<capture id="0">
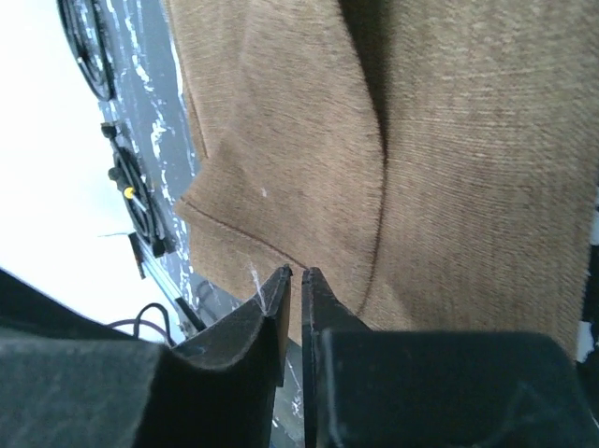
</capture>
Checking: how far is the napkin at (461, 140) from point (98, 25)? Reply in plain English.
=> 42.8cm or so.
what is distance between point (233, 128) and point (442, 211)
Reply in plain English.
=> That's roughly 12.6cm.
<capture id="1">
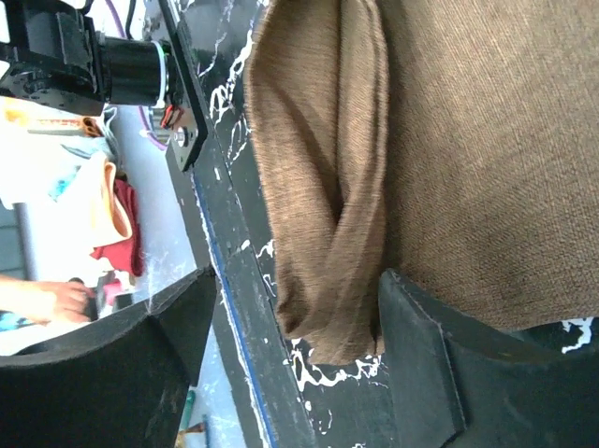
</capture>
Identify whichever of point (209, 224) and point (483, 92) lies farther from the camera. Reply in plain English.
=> I think point (209, 224).
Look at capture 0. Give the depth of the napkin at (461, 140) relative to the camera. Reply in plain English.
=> I'd estimate 10.4cm.
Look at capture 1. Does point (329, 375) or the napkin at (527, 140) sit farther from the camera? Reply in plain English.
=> Point (329, 375), by depth.
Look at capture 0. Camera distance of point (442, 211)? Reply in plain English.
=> About 11.7cm.
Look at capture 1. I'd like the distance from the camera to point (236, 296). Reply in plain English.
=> Approximately 35.0cm.
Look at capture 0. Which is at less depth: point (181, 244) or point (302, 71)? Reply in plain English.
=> Point (302, 71), I think.
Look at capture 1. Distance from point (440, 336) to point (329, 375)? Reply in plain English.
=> The distance is about 17.8cm.
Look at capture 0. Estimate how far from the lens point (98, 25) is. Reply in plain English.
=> Depth: 41.0cm.
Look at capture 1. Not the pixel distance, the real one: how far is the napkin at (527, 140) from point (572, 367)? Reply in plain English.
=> My estimate is 10.1cm.
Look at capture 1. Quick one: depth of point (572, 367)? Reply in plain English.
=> Somewhere near 4.2cm.
